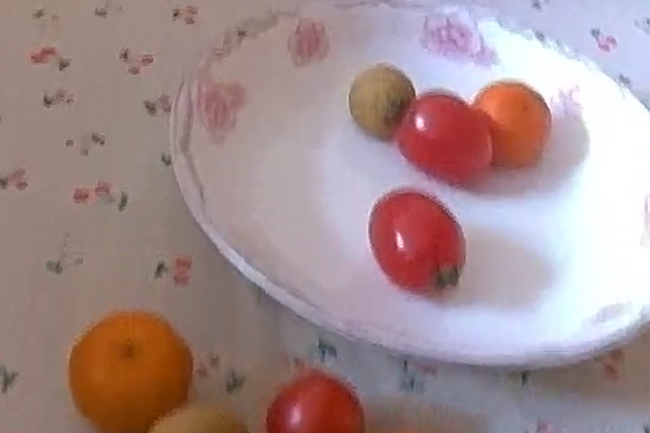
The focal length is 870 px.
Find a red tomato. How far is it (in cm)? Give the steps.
Position in the image: (313, 422)
Edge pixels: (266, 416), (363, 427)
Size in pixels = sqrt((363 - 266)^2 + (427 - 416)^2) = 98 px
Real size: about 2.6 cm
Depth = focal length * real size / size in pixels = 870 * 2.6 / 98 = 23.1 cm
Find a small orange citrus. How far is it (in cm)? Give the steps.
Position in the image: (515, 121)
Edge pixels: (501, 81), (531, 166)
Size in pixels = sqrt((531 - 501)^2 + (166 - 81)^2) = 90 px
Real size: about 3.4 cm
Depth = focal length * real size / size in pixels = 870 * 3.4 / 90 = 32.9 cm
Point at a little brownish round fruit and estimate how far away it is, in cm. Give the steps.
Position in the image: (380, 101)
Edge pixels: (361, 128), (395, 68)
Size in pixels = sqrt((395 - 361)^2 + (128 - 68)^2) = 69 px
Real size: about 2.6 cm
Depth = focal length * real size / size in pixels = 870 * 2.6 / 69 = 32.8 cm
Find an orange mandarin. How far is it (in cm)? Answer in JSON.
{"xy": [128, 372], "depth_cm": 21.5}
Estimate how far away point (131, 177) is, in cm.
29.3
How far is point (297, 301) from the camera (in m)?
0.231
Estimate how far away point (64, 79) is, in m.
0.320
